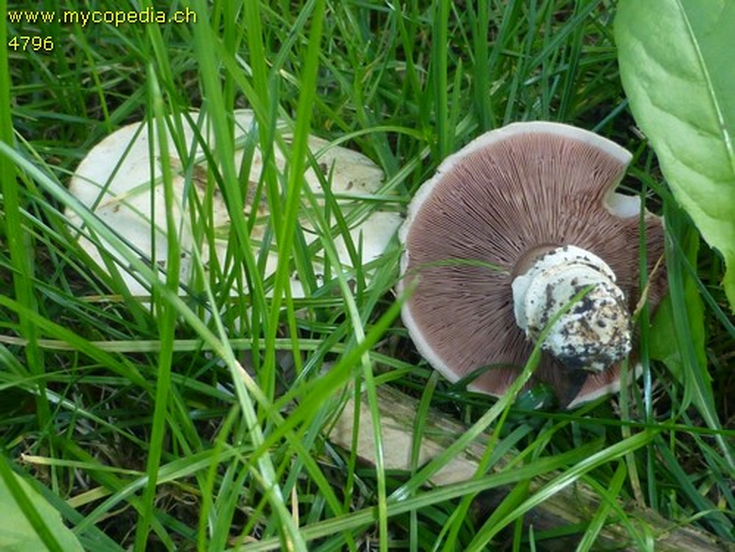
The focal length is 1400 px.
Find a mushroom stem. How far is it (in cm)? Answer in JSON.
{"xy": [584, 318], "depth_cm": 41.3}
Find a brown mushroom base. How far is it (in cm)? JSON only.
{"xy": [507, 240], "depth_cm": 44.0}
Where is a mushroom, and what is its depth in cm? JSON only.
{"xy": [146, 197], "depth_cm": 43.9}
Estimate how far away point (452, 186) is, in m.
0.43
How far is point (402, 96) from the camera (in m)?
0.47
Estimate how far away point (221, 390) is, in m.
0.41
